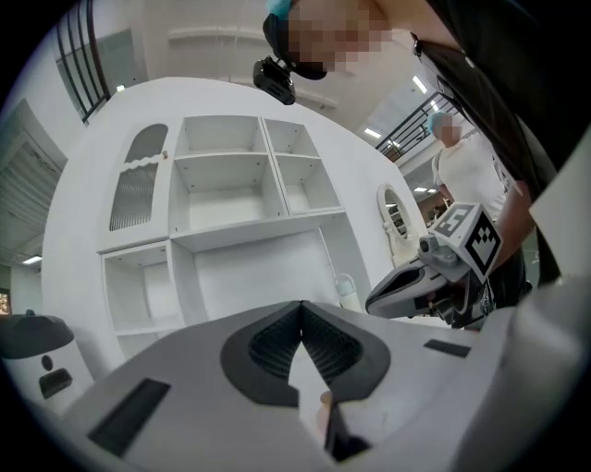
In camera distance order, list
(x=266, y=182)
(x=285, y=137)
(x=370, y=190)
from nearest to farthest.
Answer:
1. (x=266, y=182)
2. (x=285, y=137)
3. (x=370, y=190)

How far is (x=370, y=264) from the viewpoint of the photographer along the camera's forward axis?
0.939 metres

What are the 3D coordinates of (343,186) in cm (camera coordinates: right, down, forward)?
(39.4, -41.0, 107.8)

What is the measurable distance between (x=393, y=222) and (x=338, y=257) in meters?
0.894

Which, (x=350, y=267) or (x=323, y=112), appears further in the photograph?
(x=323, y=112)

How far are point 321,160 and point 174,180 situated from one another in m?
0.678

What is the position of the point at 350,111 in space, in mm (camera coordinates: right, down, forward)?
(1837, -4164, 3549)

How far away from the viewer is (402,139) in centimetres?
293.0

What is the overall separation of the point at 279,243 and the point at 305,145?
2.018 feet

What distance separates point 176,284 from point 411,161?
456.7cm

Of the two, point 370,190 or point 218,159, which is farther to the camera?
point 370,190

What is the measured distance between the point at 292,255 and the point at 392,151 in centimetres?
469.6

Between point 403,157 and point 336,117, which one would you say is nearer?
point 403,157

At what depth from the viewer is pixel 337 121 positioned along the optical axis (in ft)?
13.148

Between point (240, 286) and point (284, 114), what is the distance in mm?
1542

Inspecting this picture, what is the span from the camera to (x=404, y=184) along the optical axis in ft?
5.699

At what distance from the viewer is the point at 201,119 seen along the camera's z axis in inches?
20.18

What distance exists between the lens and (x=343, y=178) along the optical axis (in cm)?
111.2

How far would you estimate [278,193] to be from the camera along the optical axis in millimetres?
529

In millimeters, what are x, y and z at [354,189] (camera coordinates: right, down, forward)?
(512, -401, 1126)

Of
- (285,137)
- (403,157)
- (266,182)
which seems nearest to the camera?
(266,182)

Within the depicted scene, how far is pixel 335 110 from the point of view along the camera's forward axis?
11.746ft

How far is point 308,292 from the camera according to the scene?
71.2 centimetres
